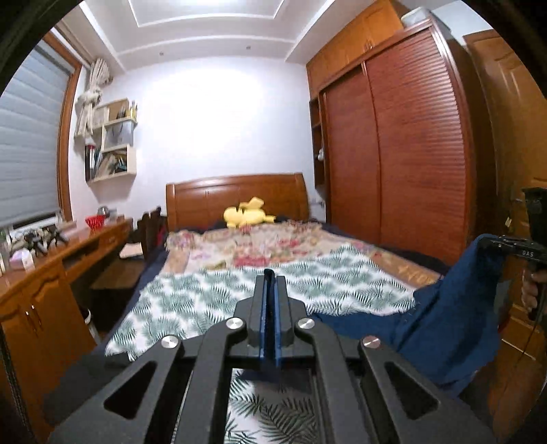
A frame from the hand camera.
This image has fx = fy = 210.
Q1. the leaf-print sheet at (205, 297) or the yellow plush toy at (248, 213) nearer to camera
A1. The leaf-print sheet

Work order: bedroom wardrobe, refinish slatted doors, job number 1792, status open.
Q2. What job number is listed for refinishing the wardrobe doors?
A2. job number 1792

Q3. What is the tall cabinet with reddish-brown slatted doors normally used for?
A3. storing clothes

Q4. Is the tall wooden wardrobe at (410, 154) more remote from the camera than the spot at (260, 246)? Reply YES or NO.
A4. NO

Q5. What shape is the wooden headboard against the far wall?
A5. It is a wide rectangle with a gently curved top.

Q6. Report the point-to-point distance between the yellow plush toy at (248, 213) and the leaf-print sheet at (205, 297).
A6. About 120 cm

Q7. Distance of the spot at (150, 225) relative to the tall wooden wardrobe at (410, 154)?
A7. About 176 cm

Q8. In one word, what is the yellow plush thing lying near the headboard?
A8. toy

